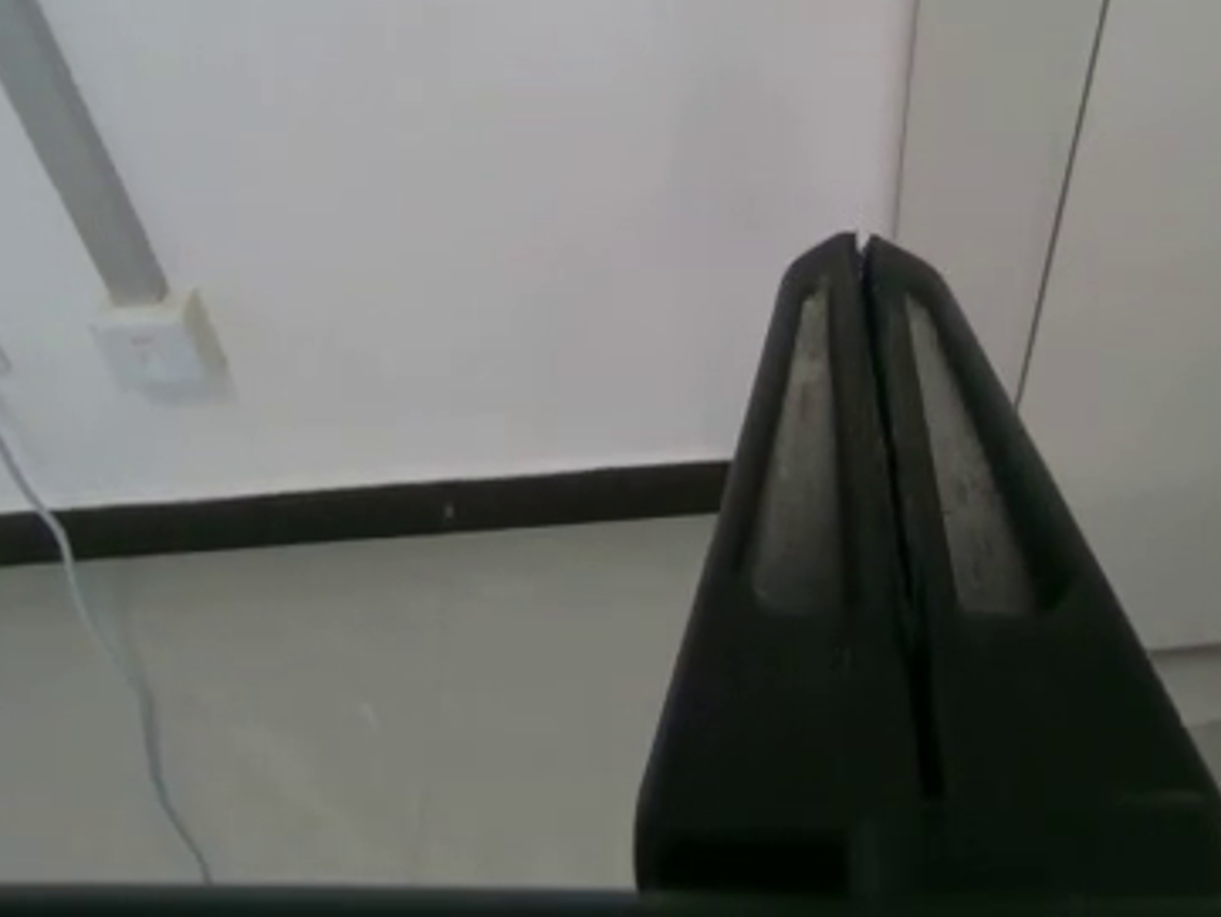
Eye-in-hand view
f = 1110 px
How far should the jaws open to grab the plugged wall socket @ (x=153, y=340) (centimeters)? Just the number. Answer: 8.0
